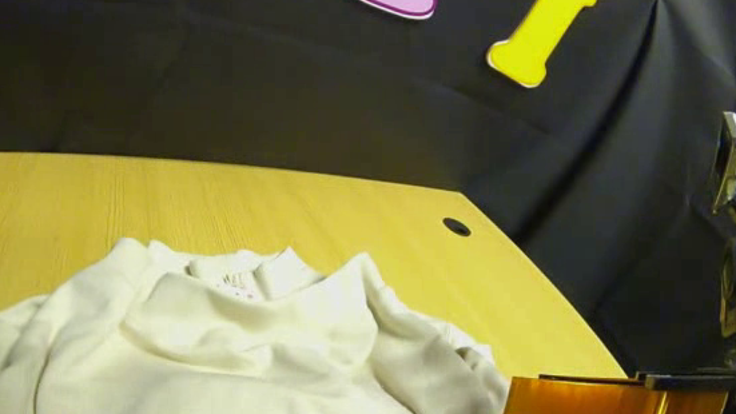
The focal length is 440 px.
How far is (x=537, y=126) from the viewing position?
0.77m

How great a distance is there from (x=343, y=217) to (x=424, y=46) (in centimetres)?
29.6

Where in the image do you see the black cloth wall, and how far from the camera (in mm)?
(104,62), 395 mm

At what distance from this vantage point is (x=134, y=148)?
0.51m

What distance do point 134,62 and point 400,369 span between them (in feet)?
1.50

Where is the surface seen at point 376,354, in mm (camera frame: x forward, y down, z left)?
(351, 141, -13)

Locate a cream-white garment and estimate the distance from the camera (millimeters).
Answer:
(198, 369), 299 millimeters

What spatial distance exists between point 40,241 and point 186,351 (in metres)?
0.22

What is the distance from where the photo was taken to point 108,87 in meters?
0.42

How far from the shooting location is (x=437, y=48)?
567 mm

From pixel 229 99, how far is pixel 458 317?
0.42 metres

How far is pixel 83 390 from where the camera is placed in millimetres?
221

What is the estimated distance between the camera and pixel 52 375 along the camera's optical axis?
209 millimetres

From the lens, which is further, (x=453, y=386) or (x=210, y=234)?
(x=210, y=234)

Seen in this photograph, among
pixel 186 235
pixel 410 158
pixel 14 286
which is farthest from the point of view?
pixel 410 158

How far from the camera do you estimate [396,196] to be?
0.73 meters

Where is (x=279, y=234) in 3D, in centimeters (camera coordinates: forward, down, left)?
(50.6, 3.7, 10.6)

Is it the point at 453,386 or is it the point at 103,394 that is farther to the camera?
the point at 453,386

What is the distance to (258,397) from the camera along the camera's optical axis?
29.0 cm
